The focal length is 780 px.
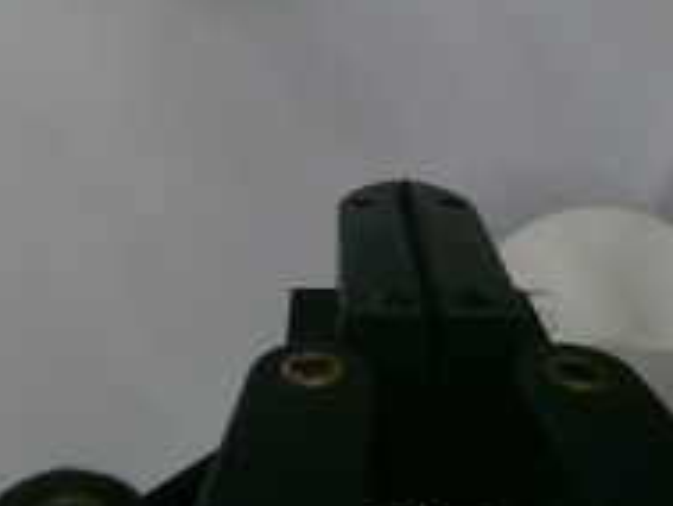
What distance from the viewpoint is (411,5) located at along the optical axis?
24.3 cm

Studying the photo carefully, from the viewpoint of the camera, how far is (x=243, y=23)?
0.23 meters

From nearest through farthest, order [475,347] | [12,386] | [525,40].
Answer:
[475,347] → [12,386] → [525,40]

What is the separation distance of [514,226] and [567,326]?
4.2 centimetres

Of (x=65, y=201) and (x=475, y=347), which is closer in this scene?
(x=475, y=347)

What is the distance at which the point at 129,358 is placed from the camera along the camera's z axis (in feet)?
0.69

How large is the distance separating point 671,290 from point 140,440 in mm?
152

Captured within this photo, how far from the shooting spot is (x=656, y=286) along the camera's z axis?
0.22 meters

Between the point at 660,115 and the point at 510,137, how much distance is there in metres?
0.06

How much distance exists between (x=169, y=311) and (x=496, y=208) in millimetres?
103

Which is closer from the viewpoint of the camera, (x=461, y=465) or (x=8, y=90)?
(x=461, y=465)

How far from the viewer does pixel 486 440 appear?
0.257 ft

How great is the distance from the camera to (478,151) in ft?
0.79

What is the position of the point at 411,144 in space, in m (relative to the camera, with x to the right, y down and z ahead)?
(0.023, -0.034, 0.237)

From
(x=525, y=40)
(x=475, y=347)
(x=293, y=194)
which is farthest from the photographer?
(x=525, y=40)

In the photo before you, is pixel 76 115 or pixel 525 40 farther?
pixel 525 40

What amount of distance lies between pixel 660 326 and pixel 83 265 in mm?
160

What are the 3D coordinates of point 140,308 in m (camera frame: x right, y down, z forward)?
(-0.054, 0.015, 0.214)

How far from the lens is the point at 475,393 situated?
0.252 feet

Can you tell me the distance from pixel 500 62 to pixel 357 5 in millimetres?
50

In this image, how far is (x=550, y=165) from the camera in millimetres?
246

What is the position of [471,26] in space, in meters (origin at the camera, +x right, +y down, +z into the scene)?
(0.044, -0.074, 0.247)

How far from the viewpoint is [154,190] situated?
218 mm
